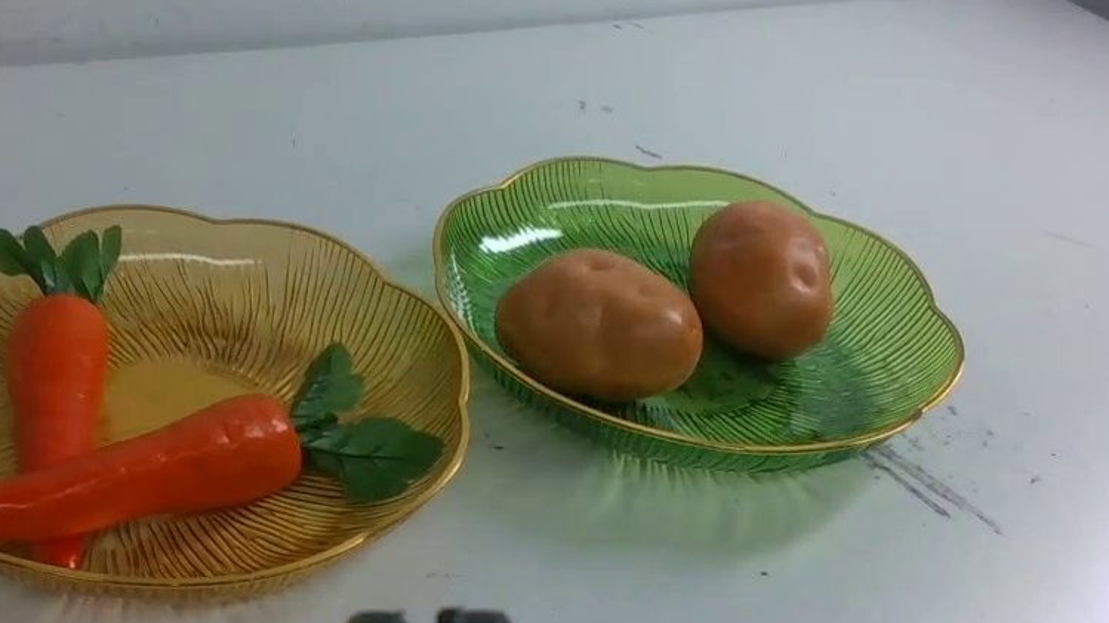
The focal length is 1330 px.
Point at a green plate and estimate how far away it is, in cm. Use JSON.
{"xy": [761, 415], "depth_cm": 63.4}
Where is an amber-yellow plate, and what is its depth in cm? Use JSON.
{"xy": [236, 296], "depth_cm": 61.4}
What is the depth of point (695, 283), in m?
0.661
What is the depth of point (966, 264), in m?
0.787
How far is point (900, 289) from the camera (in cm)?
67.6
